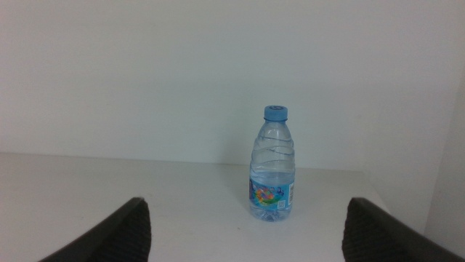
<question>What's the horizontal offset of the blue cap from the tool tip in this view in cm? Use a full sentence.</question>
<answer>For the fingers to line up with the blue cap, the hand should shift 4.9 cm right.</answer>
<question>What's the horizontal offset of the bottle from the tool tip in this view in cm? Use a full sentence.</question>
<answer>For the fingers to line up with the bottle, the hand should shift 4.7 cm right.</answer>
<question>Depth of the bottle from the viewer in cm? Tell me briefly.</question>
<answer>The bottle lies at roughly 45.7 cm from the camera.</answer>
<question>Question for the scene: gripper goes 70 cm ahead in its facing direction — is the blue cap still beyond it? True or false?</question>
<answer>False</answer>
